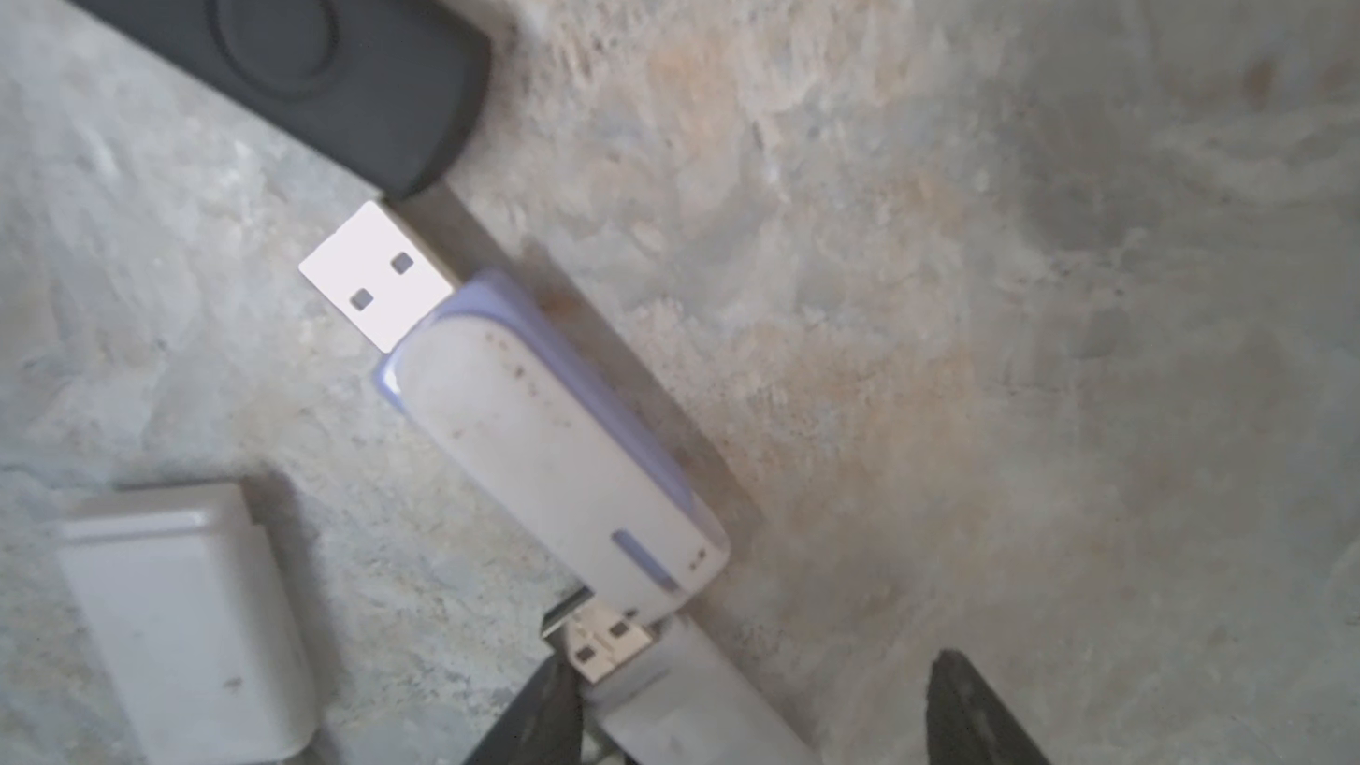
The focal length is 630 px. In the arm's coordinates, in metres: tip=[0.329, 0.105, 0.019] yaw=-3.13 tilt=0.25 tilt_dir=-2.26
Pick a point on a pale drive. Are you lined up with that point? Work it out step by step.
Pale drive: pixel (716, 734)
Spot straight below the gripper: (746, 639)
Gap right in the image ≈ -0.005 m
Gap up in the image ≈ -0.013 m
Image right, in the arm's axes = (cos(yaw), sin(yaw)) = (cos(-3.13), sin(-3.13)) = (-1.000, -0.012)
Image up, in the arm's axes = (-sin(yaw), cos(yaw)) = (0.012, -1.000)
Move = gap right × image right + gap up × image up = -0.005 × (-1.000, -0.012) + (-0.013) × (0.012, -1.000) = (0.005, 0.013) m
New position = tip + move = (0.329, 0.105) + (0.005, 0.013) = (0.334, 0.118) m
Length of the move = √(0.005² + 0.013²) = 0.014 m
Lined up (within 0.02 m)? 0.014 < 0.02, so yes
